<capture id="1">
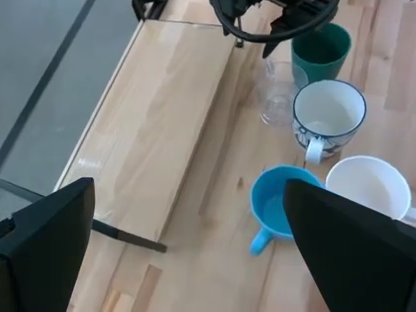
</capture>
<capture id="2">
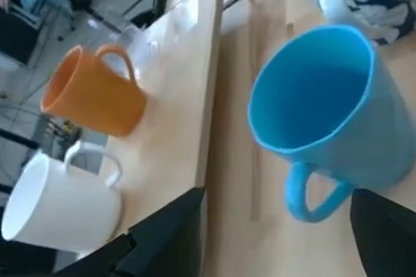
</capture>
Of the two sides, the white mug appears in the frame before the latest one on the right.
